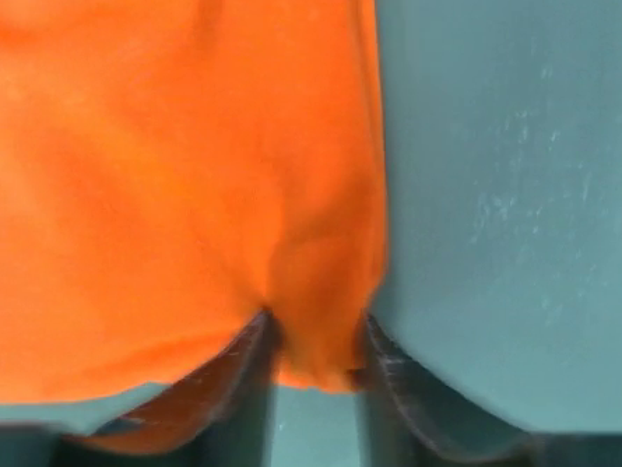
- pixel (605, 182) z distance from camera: 0.130 m
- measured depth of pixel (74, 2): 0.123 m
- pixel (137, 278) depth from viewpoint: 0.142 m
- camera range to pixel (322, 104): 0.124 m
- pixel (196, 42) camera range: 0.123 m
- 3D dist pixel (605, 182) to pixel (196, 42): 0.101 m
